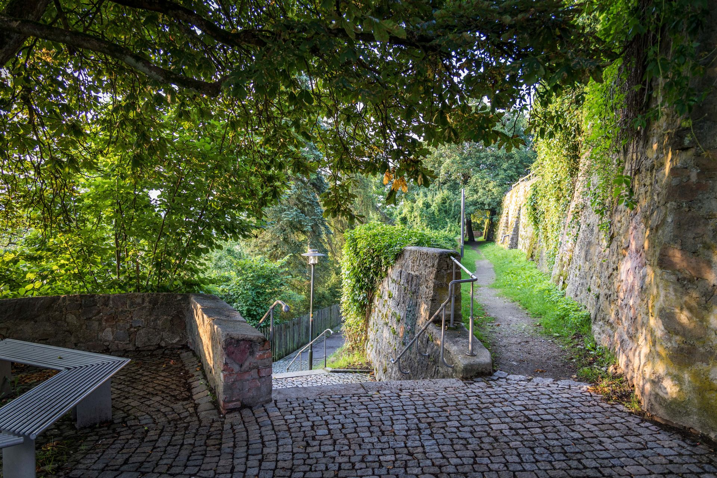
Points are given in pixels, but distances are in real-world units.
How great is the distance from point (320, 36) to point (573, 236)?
6.55m

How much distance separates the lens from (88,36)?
299 cm

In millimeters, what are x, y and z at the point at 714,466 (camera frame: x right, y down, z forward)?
(2304, 1472, 2572)

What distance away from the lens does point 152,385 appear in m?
4.25

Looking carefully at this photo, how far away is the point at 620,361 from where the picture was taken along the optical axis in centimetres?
397

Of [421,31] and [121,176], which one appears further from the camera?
[121,176]

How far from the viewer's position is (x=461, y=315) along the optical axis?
5699 millimetres

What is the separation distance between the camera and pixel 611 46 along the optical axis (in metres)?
3.59

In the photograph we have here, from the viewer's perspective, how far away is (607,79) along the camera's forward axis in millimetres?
4188

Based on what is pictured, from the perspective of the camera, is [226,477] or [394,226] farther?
[394,226]

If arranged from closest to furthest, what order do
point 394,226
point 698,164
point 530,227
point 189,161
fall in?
point 698,164 < point 189,161 < point 394,226 < point 530,227

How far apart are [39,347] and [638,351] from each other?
5.62 metres

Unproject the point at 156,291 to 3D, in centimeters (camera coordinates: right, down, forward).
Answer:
(-296, 77, 582)

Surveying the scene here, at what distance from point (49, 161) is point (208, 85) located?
7.96 ft

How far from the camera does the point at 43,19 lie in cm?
407

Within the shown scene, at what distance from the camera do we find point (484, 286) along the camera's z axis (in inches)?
423

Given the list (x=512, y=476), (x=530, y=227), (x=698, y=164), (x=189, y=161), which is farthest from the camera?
(x=530, y=227)

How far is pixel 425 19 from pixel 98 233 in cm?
515

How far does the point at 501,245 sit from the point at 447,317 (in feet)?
57.6

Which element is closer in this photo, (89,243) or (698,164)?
(698,164)

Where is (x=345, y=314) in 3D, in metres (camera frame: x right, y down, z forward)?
(-0.35, 2.12, 11.15)

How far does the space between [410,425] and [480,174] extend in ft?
74.8

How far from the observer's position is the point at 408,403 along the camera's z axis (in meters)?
3.66
